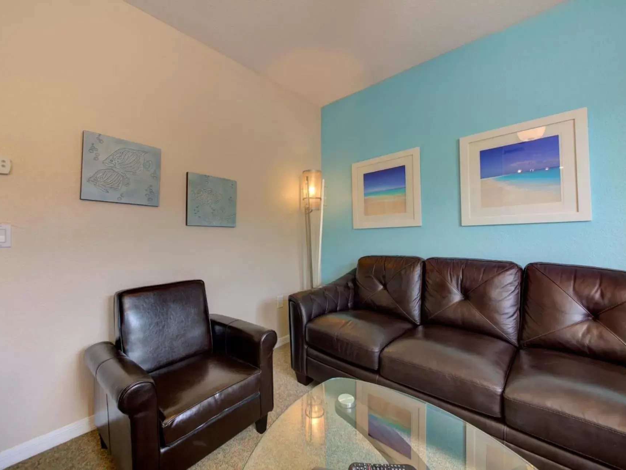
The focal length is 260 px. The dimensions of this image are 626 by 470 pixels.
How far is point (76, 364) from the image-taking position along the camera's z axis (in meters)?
1.47

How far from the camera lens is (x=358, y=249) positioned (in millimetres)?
2830

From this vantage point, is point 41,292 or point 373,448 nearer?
point 373,448

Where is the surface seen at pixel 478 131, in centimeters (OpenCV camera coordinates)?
(133, -84, 211)

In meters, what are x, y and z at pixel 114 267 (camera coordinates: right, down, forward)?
(-1.26, 0.20, 1.61)

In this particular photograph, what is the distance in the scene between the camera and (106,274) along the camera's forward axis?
5.16 ft

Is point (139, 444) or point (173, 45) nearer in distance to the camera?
point (139, 444)

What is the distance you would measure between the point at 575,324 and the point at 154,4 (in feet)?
10.8

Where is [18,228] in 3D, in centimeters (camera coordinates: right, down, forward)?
(-154, -3, 131)

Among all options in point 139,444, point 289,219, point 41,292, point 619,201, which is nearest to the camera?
point 139,444

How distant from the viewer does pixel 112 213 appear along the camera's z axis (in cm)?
160

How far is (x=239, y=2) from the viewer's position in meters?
1.73

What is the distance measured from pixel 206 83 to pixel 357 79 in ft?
4.79

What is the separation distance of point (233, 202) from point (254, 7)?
1.40 meters

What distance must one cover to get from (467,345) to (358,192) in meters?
1.76

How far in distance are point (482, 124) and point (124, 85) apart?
2635mm

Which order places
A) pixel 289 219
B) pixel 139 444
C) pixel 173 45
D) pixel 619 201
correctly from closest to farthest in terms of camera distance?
pixel 139 444 < pixel 619 201 < pixel 173 45 < pixel 289 219

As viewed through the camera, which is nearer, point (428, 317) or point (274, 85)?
point (428, 317)

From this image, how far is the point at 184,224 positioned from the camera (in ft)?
6.43

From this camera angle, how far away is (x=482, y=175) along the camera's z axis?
6.79 feet

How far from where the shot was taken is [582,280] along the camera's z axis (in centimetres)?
156

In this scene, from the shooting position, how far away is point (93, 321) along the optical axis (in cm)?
153

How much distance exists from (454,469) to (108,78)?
2.67 metres
